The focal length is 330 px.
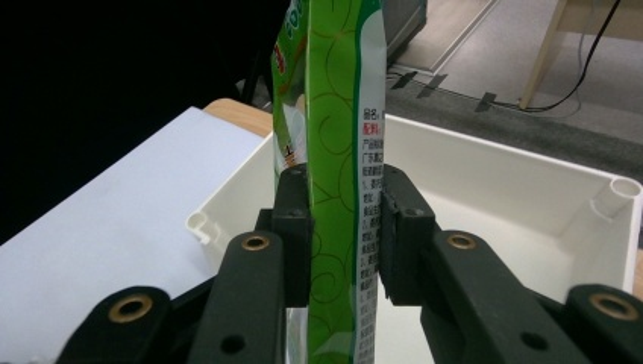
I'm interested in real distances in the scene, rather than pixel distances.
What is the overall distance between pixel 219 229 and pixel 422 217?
0.839 feet

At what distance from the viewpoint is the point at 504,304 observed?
0.178 ft

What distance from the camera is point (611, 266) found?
0.213 metres

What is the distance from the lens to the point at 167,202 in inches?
16.11

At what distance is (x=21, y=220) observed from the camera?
39.61 inches

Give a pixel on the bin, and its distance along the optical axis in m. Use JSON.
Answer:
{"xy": [531, 197], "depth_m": 0.286}

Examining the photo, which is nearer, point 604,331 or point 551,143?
point 604,331

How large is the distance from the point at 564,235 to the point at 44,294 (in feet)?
1.698

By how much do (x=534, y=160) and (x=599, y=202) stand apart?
0.054 meters

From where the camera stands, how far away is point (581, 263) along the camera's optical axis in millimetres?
261

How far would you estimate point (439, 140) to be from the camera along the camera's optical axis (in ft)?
0.995

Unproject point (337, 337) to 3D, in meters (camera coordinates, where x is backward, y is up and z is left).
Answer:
(-0.086, -0.041, -0.004)

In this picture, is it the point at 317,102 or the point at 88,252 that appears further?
the point at 88,252

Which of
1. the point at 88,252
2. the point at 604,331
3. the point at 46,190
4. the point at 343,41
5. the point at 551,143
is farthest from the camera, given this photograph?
the point at 551,143

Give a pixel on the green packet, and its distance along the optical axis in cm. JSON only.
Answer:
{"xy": [338, 175], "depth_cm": 7.8}

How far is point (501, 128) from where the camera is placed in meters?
1.362

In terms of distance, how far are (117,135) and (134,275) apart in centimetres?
98.5

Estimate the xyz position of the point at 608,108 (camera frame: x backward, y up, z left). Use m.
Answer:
(-1.333, 0.298, -1.173)

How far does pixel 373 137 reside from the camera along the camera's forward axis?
7.9cm
